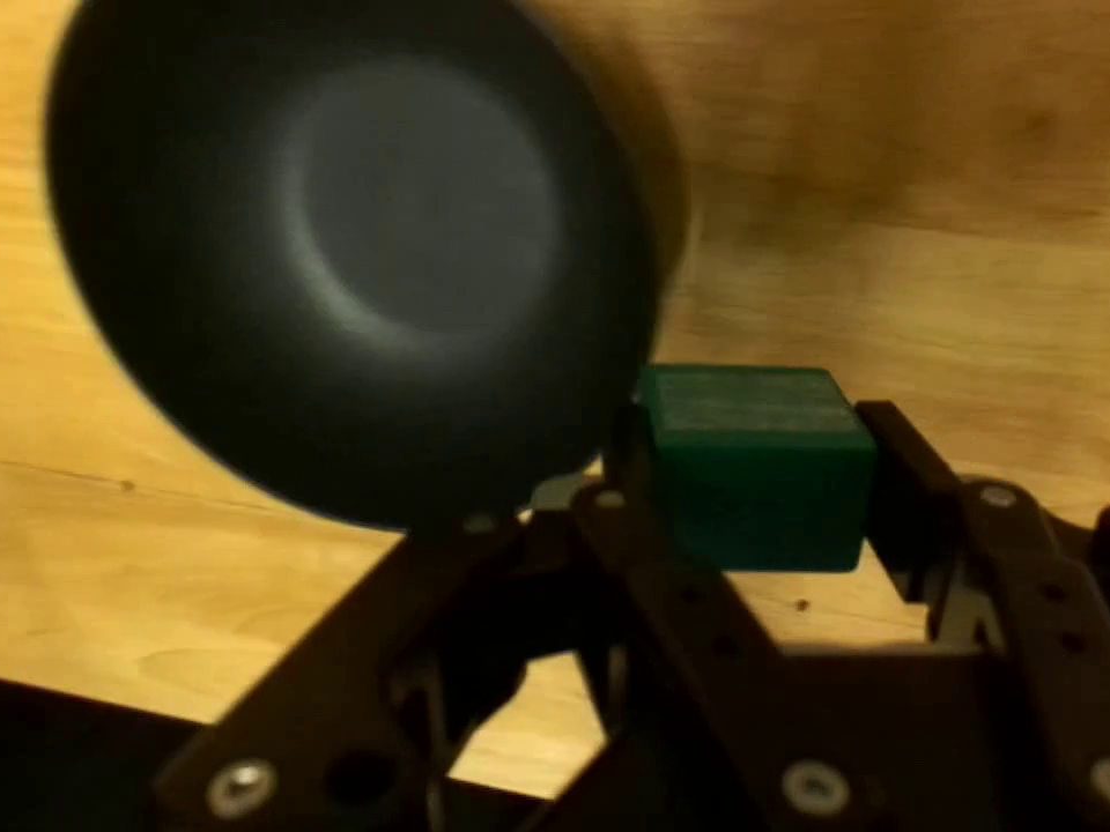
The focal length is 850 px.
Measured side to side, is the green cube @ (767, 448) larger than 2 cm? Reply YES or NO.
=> YES
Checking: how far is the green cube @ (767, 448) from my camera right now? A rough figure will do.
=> 14 cm
